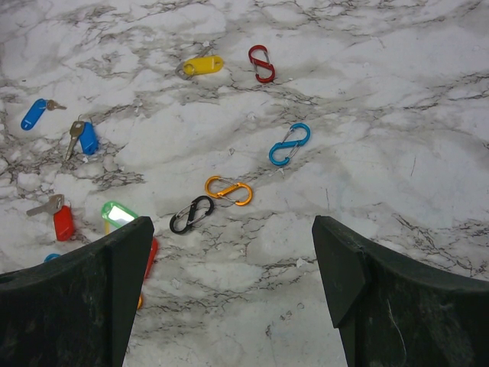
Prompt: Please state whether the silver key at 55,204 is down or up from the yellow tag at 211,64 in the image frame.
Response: down

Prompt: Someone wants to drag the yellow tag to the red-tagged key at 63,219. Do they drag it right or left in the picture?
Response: left

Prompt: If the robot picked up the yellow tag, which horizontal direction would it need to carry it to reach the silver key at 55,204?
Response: left

